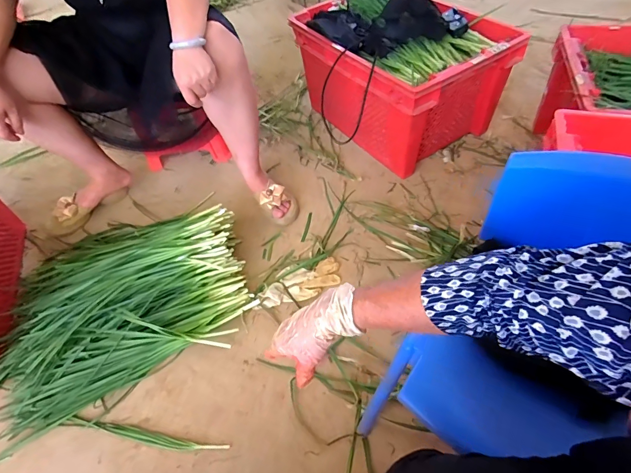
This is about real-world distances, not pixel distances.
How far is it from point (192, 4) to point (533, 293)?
79.4 centimetres

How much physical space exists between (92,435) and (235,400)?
0.934ft

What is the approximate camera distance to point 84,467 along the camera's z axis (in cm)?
69.5

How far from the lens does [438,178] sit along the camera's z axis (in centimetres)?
109.6

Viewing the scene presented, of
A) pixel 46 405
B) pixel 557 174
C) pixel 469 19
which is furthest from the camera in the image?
pixel 469 19

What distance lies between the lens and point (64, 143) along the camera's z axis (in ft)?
3.088

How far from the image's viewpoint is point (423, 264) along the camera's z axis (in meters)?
0.886

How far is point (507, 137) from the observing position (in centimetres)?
116.7

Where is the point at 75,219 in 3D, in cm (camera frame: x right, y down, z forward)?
(-70.2, -5.1, 106.2)

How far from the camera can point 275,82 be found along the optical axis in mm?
1564

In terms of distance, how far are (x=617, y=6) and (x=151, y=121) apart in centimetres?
204.4

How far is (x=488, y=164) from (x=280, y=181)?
0.650m

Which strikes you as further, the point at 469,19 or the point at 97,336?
the point at 469,19

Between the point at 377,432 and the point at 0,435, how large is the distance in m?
0.755

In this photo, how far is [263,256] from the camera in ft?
3.171

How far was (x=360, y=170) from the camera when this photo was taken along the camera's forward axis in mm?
1155

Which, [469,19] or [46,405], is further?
[469,19]

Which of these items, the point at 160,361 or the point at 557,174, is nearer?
the point at 557,174

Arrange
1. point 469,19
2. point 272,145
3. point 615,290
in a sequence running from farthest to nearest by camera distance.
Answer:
1. point 272,145
2. point 469,19
3. point 615,290

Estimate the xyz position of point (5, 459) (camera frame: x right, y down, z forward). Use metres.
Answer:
(-0.602, 0.434, 0.716)

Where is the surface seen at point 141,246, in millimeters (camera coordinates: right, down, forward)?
(-397, 22, 827)

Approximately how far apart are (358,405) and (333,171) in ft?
2.326

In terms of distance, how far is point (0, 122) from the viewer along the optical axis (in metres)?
0.741
